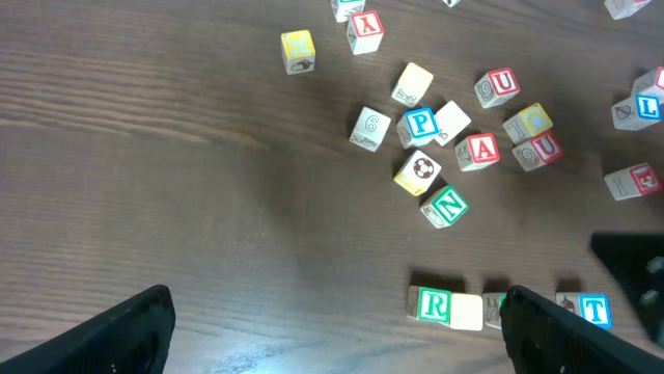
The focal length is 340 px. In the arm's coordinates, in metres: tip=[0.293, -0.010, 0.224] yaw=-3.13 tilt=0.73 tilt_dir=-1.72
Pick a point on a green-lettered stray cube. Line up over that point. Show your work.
Green-lettered stray cube: pixel (443, 208)
Going straight down, the gripper lands at: (299, 286)
Gap right in the image ≈ 0.134 m
Gap up in the image ≈ 0.072 m
Image right, in the arm's axes = (cos(yaw), sin(yaw)) = (cos(-3.13), sin(-3.13)) = (-1.000, -0.012)
Image up, in the arm's axes = (-sin(yaw), cos(yaw)) = (0.012, -1.000)
Move = gap right · image right + gap up · image up = 0.134 · (-1.000, -0.012) + 0.072 · (0.012, -1.000) = (-0.133, -0.074) m
New position = tip + move = (0.293, -0.010) + (-0.133, -0.074) = (0.160, -0.084) m
Length of the move = √((-0.133)² + (-0.074)²) = 0.152 m
Lined up before moving (within 0.02 m)? 0.152 ≥ 0.02, so no
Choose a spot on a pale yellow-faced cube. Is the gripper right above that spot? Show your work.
Pale yellow-faced cube: pixel (298, 51)
Going straight down, the gripper lands at: (299, 286)
Gap right in the image ≈ -0.009 m
Gap up in the image ≈ 0.228 m
Image right, in the arm's axes = (cos(yaw), sin(yaw)) = (cos(-3.13), sin(-3.13)) = (-1.000, -0.012)
Image up, in the arm's axes = (-sin(yaw), cos(yaw)) = (0.012, -1.000)
Move = gap right · image right + gap up · image up = -0.009 · (-1.000, -0.012) + 0.228 · (0.012, -1.000) = (0.012, -0.228) m
New position = tip + move = (0.293, -0.010) + (0.012, -0.228) = (0.305, -0.238) m
Length of the move = √(0.012² + (-0.228)²) = 0.228 m
Lined up (within 0.02 m)? 0.228 ≥ 0.02, so no
